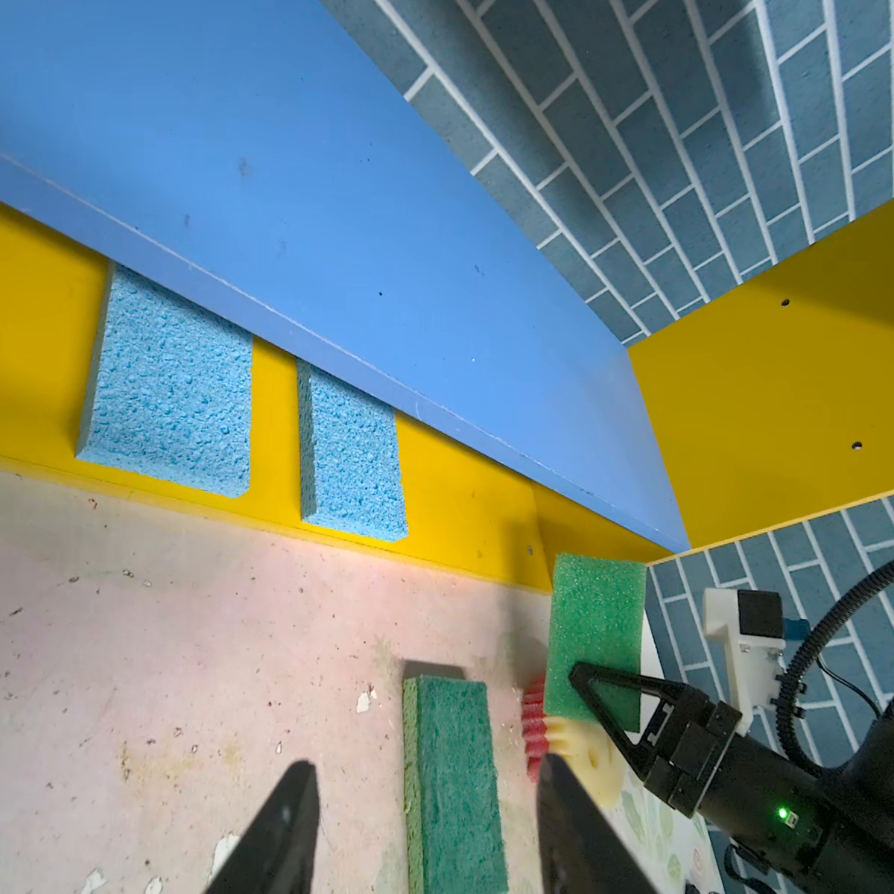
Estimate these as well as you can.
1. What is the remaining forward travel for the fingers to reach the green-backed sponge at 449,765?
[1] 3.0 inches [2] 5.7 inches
2
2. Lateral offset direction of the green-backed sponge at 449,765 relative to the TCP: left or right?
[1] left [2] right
2
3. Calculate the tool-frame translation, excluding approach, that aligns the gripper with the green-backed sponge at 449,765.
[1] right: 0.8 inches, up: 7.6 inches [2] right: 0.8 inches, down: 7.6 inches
2
